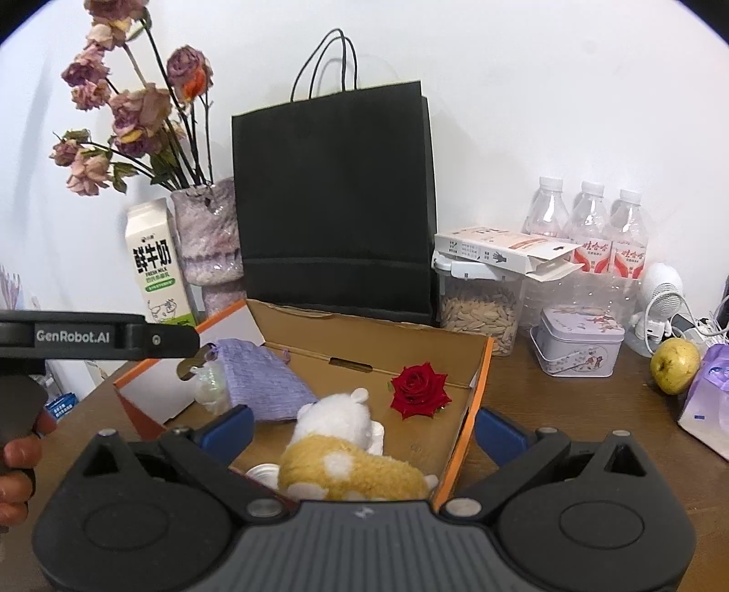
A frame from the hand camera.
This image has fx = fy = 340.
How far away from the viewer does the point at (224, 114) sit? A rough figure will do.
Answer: 0.44m
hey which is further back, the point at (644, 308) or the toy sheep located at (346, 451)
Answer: the point at (644, 308)
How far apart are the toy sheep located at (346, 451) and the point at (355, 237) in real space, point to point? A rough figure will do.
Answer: 0.24m
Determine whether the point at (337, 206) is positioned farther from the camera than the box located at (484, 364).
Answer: yes
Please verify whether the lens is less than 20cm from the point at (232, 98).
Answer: no
